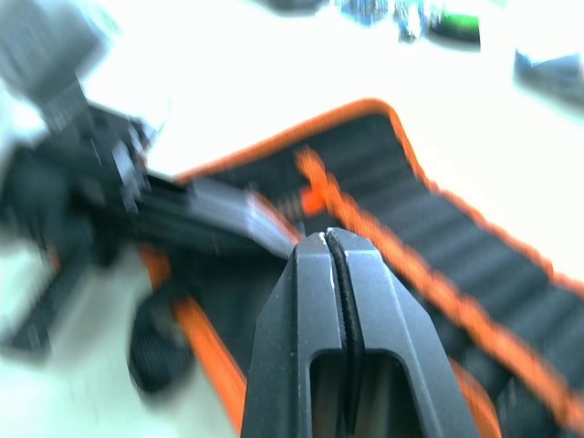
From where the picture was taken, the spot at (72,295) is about 13 cm away.
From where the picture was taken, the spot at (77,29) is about 11 cm away.
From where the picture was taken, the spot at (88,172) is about 13 cm away.
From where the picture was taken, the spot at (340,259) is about 8 cm away.
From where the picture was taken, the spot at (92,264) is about 14 cm away.
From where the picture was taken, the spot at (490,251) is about 19 cm away.
